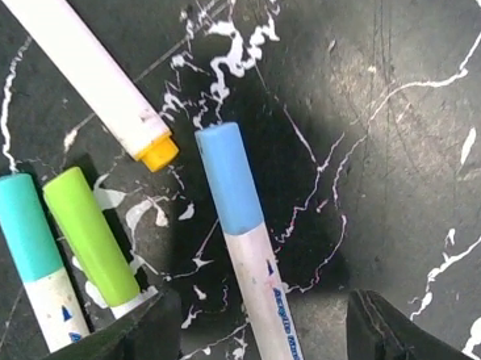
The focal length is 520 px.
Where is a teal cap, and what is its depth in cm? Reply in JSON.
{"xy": [22, 226], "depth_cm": 14.7}
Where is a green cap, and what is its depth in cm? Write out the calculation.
Position in the image: (90, 237)
Opposite edges: (74, 254), (112, 233)
Size in pixels = sqrt((112 - 74)^2 + (254 - 233)^2) = 43 px
Actual size ≈ 1.3 cm
Distance = focal length * actual size / size in pixels = 520 * 1.3 / 43 = 15.7 cm
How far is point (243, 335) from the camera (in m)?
0.170
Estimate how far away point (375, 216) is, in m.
0.158
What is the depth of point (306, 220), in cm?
15.7
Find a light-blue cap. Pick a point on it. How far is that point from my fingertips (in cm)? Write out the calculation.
Where the fingertips would meet: at (263, 298), depth ≈ 14.9 cm
Light-blue cap: at (228, 176), depth ≈ 14.3 cm
Ahead = object depth - fingertip depth = 14.3 - 14.9 = -0.6 cm
Right of the fingertips ≈ -0.9 cm
Down from the fingertips ≈ -3.4 cm
Total distance = sqrt(ahead^2 + right^2 + down^2) = sqrt((-0.6)^2 + (-0.9)^2 + (-3.4)^2) = 3.6 cm
